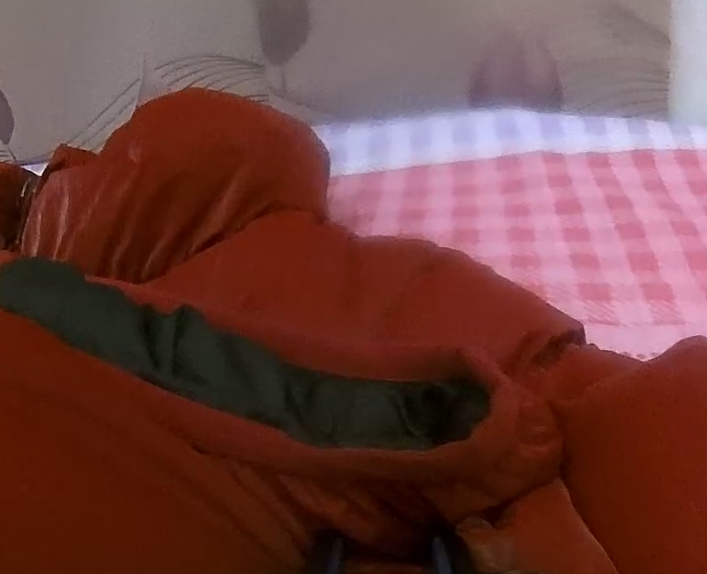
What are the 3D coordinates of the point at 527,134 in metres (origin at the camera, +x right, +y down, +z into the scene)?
(0.097, -0.088, 0.382)

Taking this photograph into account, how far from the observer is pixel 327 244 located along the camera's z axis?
23.5cm

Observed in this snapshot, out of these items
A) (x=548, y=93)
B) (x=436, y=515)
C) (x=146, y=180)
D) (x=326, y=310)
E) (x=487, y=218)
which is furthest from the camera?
(x=548, y=93)

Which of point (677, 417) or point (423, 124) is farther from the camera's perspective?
point (423, 124)

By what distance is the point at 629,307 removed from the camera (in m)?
0.250

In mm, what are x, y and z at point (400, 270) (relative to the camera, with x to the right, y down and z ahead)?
(15, -5, 219)

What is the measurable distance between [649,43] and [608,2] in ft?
0.111

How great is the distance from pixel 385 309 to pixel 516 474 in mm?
84

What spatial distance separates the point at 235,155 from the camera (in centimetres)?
26.0

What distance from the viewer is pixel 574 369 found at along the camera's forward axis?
0.163m

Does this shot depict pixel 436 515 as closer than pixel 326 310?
Yes

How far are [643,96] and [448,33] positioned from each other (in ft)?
0.398

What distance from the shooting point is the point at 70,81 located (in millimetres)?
486

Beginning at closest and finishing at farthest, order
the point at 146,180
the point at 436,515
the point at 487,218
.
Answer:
the point at 436,515
the point at 146,180
the point at 487,218

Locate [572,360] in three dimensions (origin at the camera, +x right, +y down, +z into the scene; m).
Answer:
(0.054, 0.018, 0.168)

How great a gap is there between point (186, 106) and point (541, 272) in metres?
0.157

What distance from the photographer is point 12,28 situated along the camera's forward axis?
1.531ft

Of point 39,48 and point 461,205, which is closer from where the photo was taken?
point 461,205

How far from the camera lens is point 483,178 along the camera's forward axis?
354mm

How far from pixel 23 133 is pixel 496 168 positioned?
1.268 ft

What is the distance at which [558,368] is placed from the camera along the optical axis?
0.166 meters

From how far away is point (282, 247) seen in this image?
23.5 cm

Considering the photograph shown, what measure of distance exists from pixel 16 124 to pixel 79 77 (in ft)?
0.270
